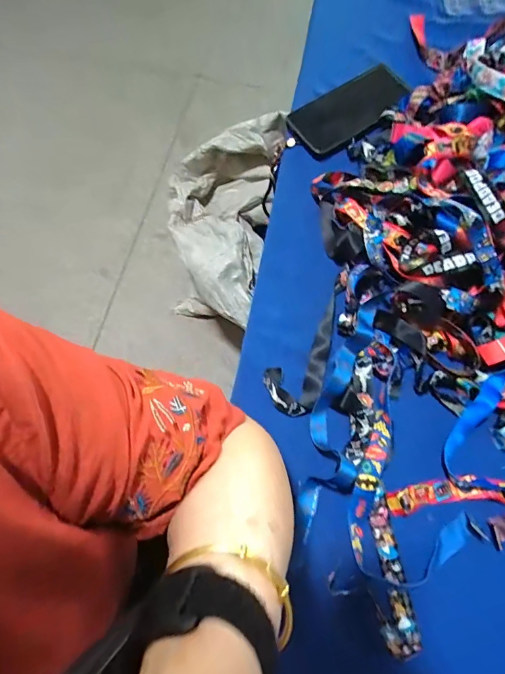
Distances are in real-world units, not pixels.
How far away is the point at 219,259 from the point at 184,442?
0.681 meters

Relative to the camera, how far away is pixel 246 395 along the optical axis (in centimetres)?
38.7

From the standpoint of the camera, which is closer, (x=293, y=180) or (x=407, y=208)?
(x=407, y=208)

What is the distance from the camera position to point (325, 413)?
36.6 cm

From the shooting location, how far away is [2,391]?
0.165 m

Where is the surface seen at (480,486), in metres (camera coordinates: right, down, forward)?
(0.212, 0.138, 0.341)

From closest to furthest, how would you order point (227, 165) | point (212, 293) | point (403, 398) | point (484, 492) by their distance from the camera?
point (484, 492) < point (403, 398) < point (212, 293) < point (227, 165)

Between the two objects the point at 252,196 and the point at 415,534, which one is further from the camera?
the point at 252,196

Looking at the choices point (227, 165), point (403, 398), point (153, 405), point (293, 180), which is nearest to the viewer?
point (153, 405)

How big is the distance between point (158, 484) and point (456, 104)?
21.17 inches

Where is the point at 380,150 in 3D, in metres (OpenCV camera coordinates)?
(0.153, -0.223, 0.435)

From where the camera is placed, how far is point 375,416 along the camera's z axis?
35.5cm

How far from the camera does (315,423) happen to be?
0.359 metres

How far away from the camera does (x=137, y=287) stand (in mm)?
1192

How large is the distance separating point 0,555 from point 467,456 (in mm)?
383

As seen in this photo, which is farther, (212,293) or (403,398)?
(212,293)

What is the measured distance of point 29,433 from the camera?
0.172 metres

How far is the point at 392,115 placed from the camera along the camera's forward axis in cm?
44.0

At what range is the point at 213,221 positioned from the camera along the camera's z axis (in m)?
0.996

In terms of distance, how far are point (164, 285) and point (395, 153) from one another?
88.3 cm

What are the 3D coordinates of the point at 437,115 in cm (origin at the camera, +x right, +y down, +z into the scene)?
(23.3, -27.9, 45.6)

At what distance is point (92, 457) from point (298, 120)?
0.452 m

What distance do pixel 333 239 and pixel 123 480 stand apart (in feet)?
1.045
